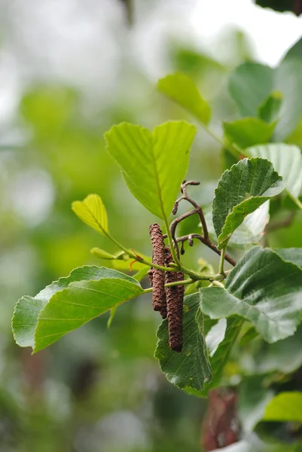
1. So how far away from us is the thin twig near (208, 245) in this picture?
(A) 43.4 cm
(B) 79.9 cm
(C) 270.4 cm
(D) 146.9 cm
A
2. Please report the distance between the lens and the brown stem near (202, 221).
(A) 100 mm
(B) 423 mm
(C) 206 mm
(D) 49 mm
B
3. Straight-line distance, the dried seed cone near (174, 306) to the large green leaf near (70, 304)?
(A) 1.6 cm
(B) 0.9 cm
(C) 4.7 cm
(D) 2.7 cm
C
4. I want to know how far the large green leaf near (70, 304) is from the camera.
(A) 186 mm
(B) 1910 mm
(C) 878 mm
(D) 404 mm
D
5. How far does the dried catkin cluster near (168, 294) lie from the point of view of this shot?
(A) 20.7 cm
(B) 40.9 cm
B
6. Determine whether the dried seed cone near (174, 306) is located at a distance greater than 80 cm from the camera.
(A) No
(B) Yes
A
